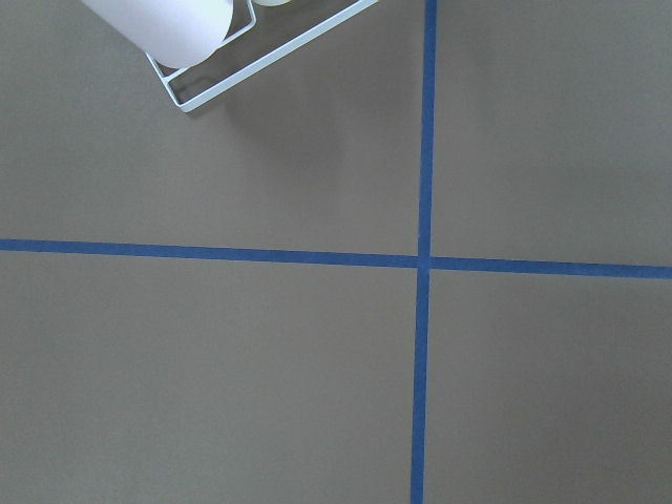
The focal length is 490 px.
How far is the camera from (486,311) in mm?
386

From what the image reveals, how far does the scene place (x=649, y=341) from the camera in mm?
376

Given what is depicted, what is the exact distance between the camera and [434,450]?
15.10 inches

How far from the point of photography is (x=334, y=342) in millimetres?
394

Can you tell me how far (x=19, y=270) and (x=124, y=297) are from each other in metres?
0.097

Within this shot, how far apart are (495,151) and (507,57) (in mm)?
78

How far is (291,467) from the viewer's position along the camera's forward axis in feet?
1.283

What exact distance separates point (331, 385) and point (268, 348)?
0.195 feet

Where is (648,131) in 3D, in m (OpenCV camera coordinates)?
(0.246, -0.097, 0.384)

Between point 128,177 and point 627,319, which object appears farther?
point 128,177

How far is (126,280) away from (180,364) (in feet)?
0.275

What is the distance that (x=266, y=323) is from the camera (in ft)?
1.309

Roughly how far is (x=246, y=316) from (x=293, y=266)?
0.186 feet

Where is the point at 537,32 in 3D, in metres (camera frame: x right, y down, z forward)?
(0.163, -0.181, 0.395)

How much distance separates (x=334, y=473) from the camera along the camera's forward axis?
1.273 feet

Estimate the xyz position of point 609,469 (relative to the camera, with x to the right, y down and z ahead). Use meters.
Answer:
(0.209, 0.165, 0.373)

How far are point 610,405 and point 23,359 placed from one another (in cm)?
47.9

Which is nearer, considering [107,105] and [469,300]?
[469,300]

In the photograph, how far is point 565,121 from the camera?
39.0 cm

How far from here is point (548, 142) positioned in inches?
15.34
